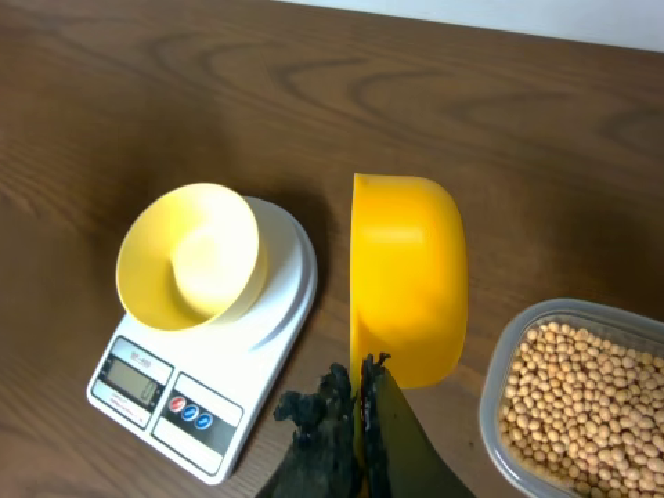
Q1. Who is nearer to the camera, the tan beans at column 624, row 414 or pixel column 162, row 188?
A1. It's the tan beans at column 624, row 414.

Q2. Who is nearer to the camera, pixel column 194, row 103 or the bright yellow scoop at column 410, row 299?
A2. It's the bright yellow scoop at column 410, row 299.

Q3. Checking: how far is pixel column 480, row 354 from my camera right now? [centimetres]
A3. I'd estimate 34.0 centimetres.

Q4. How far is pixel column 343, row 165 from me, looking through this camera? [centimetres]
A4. 43.3 centimetres from the camera.

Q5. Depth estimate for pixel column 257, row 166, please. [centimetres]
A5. Estimated at 45.8 centimetres.

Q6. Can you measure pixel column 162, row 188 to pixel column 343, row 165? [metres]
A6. approx 0.196 metres

